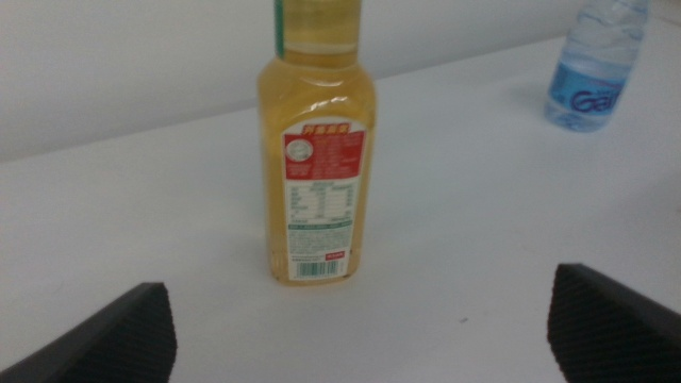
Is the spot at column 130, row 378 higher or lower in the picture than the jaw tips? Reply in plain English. The spot at column 130, row 378 is lower in the picture.
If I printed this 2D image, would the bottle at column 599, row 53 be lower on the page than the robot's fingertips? No.
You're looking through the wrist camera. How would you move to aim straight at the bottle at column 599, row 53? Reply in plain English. 22.9 cm to the right and 3.2 cm up in the tool frame.
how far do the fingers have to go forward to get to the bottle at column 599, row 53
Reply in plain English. The bottle at column 599, row 53 is 35.1 cm ahead.
